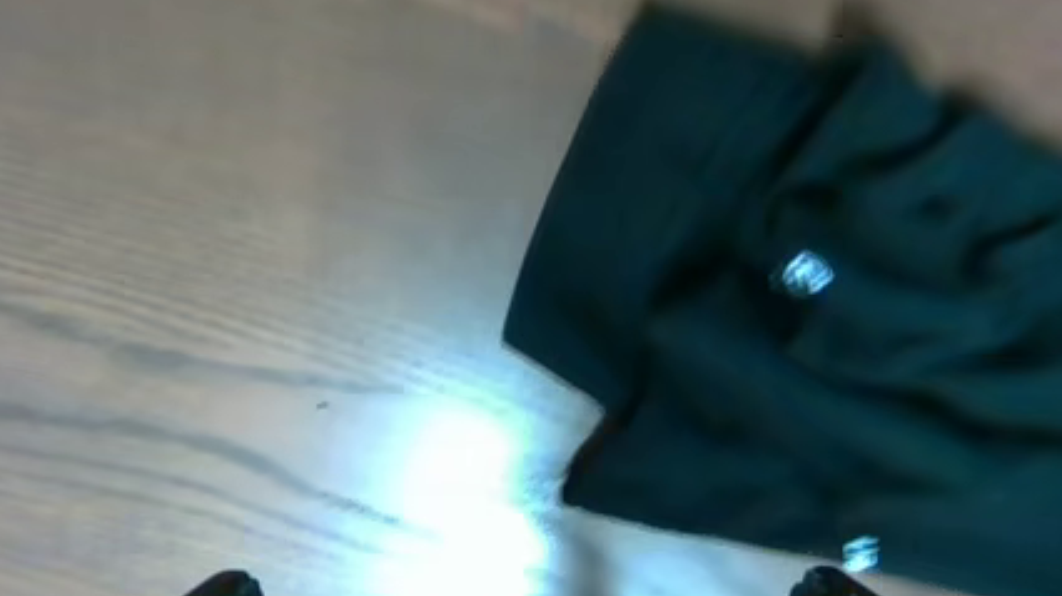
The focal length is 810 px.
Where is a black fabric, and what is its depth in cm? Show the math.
Pixel: (1025, 407)
Edge pixels: (896, 573), (999, 120)
Span in pixels = sqrt((999 - 896)^2 + (573 - 120)^2) = 465 px
Real span ≈ 21.4 cm
Depth = focal length * real span / span in pixels = 810 * 21.4 / 465 = 37.3 cm
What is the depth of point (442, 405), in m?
0.405
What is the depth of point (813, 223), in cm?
36.4
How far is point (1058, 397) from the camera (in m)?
0.365
